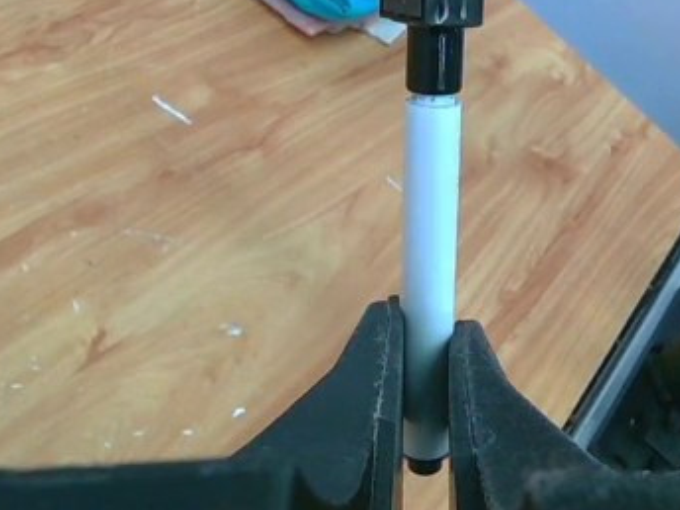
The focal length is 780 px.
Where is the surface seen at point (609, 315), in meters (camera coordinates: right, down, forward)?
(0.185, 0.042, 0.515)

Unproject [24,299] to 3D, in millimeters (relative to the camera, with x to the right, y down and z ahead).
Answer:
(-142, 20, 369)

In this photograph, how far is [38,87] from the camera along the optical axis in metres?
0.435

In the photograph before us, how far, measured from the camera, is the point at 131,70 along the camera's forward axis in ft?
1.529

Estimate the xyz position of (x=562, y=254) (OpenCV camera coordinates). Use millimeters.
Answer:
(156, -1, 530)

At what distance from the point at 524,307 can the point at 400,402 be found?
404 mm

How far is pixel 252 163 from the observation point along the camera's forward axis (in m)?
0.464

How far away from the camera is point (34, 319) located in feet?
1.200

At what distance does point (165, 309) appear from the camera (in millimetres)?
392

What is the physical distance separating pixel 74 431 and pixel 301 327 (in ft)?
0.403

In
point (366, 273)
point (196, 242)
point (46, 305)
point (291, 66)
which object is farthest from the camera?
point (291, 66)

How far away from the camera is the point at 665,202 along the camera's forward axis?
614mm

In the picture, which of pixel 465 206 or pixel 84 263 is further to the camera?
pixel 465 206

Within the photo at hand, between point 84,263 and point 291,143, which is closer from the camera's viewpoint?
point 84,263

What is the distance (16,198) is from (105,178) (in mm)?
45

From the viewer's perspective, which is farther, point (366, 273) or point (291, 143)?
point (291, 143)

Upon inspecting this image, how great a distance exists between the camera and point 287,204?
457 mm

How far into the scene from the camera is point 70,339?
1.204 ft

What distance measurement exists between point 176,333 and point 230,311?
0.100 ft

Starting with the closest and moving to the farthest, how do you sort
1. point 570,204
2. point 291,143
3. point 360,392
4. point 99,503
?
1. point 99,503
2. point 360,392
3. point 291,143
4. point 570,204

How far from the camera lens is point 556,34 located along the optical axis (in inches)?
27.06

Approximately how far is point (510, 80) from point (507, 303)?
0.224 metres

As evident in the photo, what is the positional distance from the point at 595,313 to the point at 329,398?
447 mm
